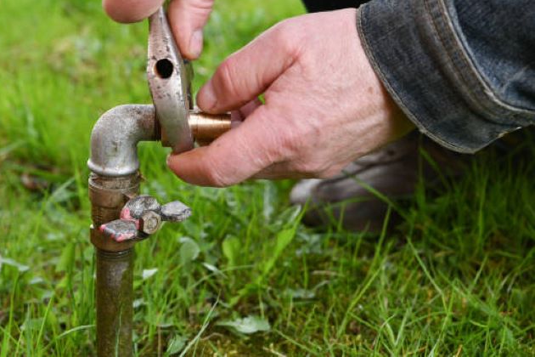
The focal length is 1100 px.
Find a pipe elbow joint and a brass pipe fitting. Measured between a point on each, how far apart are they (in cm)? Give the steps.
Pipe elbow joint: at (121, 138), depth ≈ 50.7 cm
Brass pipe fitting: at (205, 127), depth ≈ 51.9 cm
Difference in the image plane ≈ 3.9 cm
Depth difference = 51.9 − 50.7 = 1.2 cm
Total distance = √(difference in the image plane² + depth difference²) = √(3.9² + 1.2²) = 4.1 cm
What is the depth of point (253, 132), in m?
0.51
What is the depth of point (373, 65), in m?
0.51
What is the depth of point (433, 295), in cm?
63.2
